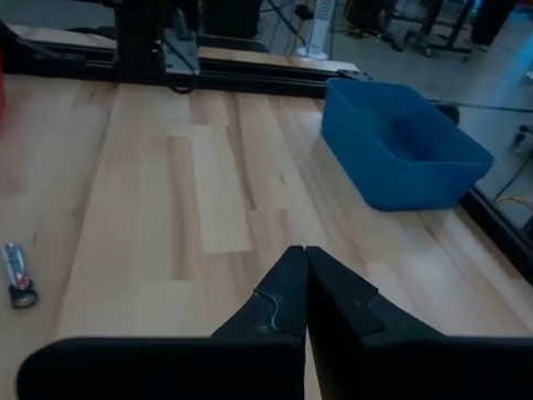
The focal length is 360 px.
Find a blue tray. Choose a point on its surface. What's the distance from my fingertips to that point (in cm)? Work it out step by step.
Where the fingertips would meet: pixel (302, 263), depth: about 10.9 cm
Blue tray: pixel (403, 140), depth: about 48.4 cm
Forward = object depth - fingertip depth = 48.4 - 10.9 = 37.5 cm
Right of the fingertips: about 17.3 cm
Down from the fingertips: about -10.2 cm
Total distance = sqrt(forward^2 + right^2 + down^2) = sqrt(37.5^2 + 17.3^2 + (-10.2)^2) = 42.5 cm
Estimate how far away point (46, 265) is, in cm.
25.2
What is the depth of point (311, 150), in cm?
43.6
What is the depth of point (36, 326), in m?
0.219
